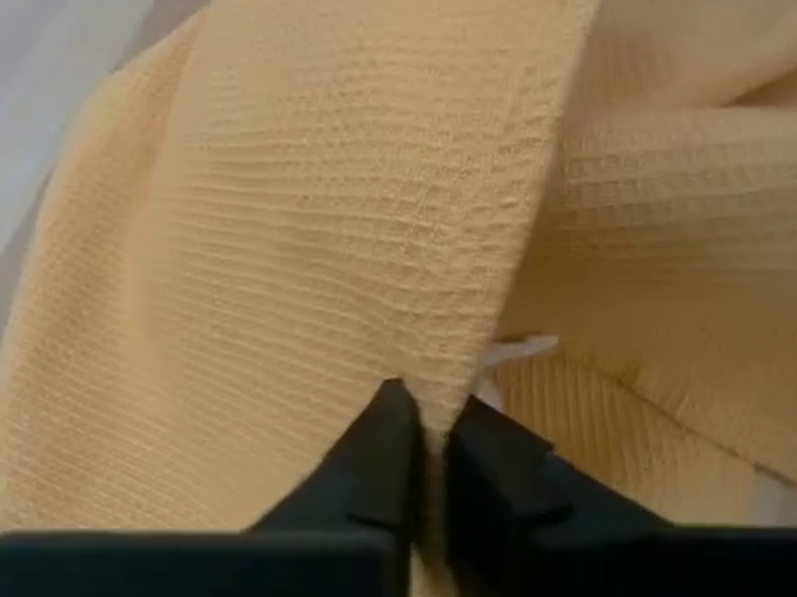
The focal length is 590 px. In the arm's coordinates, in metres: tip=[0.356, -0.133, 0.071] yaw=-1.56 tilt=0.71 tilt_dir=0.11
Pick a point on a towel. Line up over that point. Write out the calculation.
Towel: pixel (460, 380)
Where the gripper would land: (414, 462)
Error right in the picture ≈ 0.007 m
Error up in the picture ≈ 0.002 m
Picture right, in the arm's axes = (cos(yaw), sin(yaw)) = (cos(-1.56), sin(-1.56)) = (0.011, -1.000)
Picture up, in the arm's axes = (-sin(yaw), cos(yaw)) = (1.000, 0.011)
Move = error right × picture right + error up × picture up = 0.007 × (0.011, -1.000) + 0.002 × (1.000, 0.011) = (0.002, -0.007) m
New position = tip + move = (0.356, -0.133) + (0.002, -0.007) = (0.358, -0.140) m
Distance to move = √(0.002² + (-0.007)²) = 0.007 m
Already lined up (within 0.02 m)? 0.007 < 0.02, so yes
